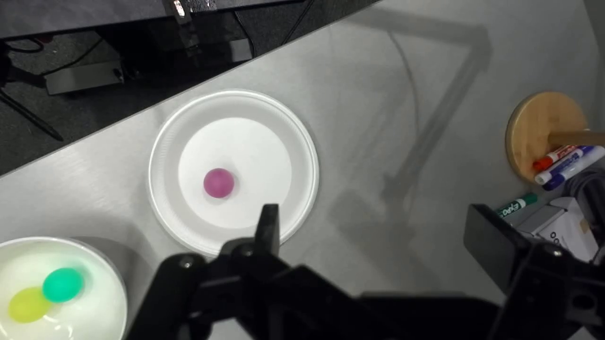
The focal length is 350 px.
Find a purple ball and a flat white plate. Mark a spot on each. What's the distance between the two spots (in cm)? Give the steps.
Purple ball: at (219, 182), depth: about 43.9 cm
Flat white plate: at (264, 146), depth: about 48.0 cm
Difference across the image: about 7.2 cm
Depth difference = 48.0 - 43.9 = 4.1 cm
Distance = sqrt(difference across the image^2 + depth difference^2) = sqrt(7.2^2 + 4.1^2) = 8.3 cm
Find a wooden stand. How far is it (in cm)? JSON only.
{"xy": [543, 123], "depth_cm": 57.6}
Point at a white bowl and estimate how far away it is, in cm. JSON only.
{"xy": [102, 301], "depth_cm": 43.5}
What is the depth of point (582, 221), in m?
0.561
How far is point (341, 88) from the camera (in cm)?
50.5
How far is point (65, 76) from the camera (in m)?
1.070
